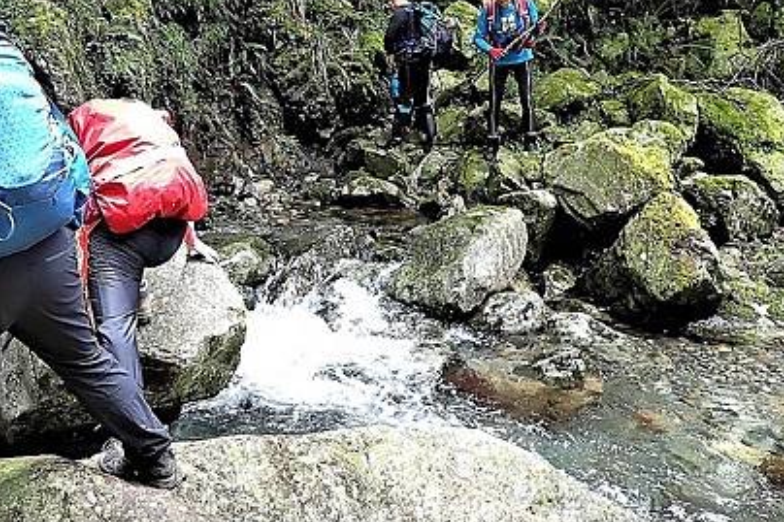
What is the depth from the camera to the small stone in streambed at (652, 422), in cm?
726.2
